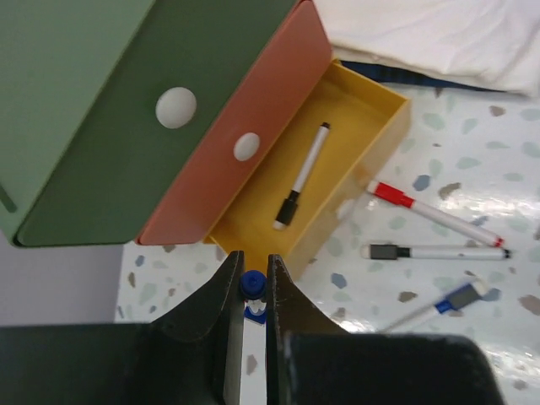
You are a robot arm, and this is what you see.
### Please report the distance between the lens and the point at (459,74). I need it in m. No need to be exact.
0.26

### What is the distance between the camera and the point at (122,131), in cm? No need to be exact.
15

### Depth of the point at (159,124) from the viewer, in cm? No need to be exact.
17

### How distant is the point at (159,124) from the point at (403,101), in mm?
176

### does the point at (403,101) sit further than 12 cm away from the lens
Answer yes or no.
yes

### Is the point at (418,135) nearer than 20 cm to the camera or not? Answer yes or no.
no

